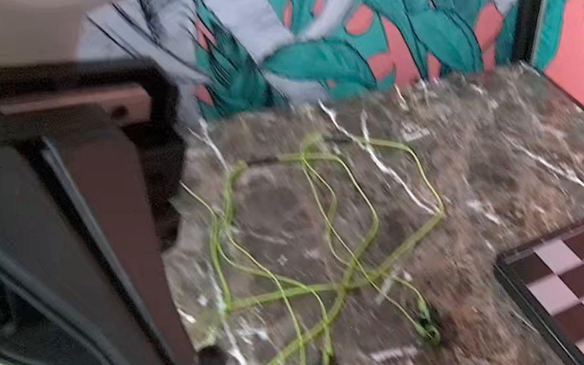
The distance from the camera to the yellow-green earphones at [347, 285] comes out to 416 mm.
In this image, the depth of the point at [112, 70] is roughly 167 mm.
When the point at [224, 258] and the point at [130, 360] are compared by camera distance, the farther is the point at [224, 258].
